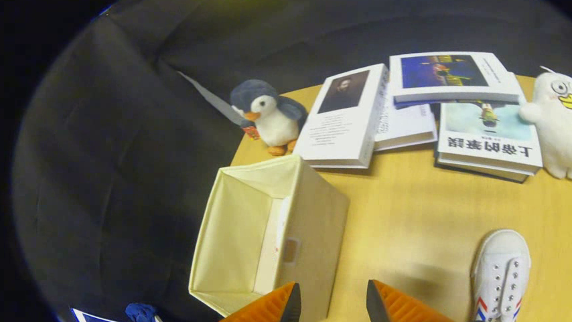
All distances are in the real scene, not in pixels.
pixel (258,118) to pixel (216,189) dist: 7.7 inches
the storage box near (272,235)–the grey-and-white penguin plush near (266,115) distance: 11.9 inches
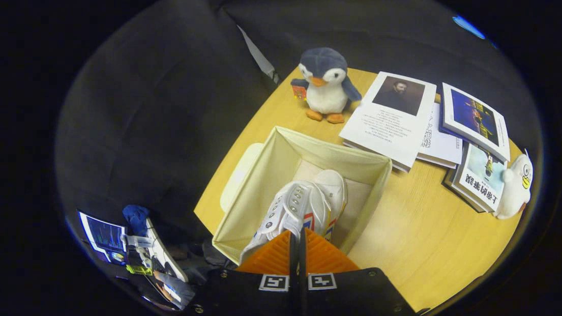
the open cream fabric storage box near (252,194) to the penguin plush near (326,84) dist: 11.3 inches
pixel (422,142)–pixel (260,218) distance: 15.7 inches
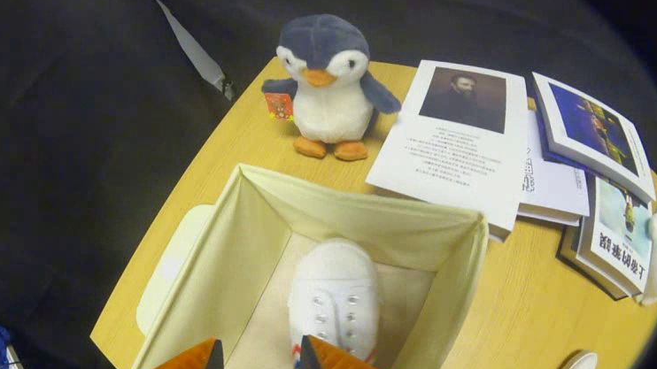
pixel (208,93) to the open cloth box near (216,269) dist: 35.1 inches
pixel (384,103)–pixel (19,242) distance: 35.6 inches
